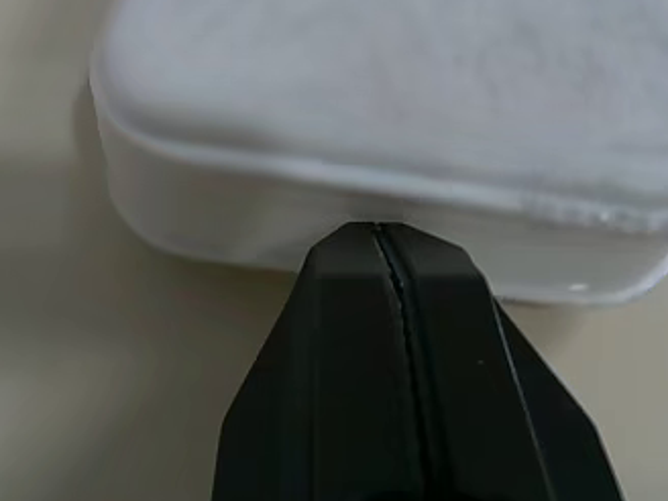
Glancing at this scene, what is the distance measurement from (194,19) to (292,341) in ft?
0.14

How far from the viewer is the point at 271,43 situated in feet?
0.30

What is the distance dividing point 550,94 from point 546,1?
0.63 inches

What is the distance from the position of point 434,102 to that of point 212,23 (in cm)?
2.8

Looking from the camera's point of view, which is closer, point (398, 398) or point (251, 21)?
point (398, 398)

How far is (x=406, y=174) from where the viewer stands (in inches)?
3.44

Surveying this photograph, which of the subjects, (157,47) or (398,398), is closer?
(398,398)

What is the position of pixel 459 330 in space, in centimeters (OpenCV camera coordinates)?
(1.1, 0.7, 6.9)

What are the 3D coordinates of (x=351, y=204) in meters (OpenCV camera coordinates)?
(0.002, -0.005, 0.090)

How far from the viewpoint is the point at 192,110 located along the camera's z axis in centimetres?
8.7

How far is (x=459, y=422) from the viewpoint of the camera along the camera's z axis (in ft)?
0.20

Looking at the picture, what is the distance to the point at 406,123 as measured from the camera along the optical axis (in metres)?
0.09

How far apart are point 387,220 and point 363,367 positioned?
0.03m

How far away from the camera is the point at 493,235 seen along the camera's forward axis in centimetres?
9.2

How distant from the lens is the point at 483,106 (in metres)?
0.09

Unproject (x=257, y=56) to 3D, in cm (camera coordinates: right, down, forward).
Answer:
(-0.9, -2.2, 9.1)

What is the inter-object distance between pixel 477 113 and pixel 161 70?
3.6 centimetres

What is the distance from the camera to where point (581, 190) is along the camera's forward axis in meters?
0.09

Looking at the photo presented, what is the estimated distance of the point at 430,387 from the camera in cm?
6.4

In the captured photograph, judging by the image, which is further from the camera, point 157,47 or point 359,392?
point 157,47

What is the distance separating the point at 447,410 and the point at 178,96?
46 mm
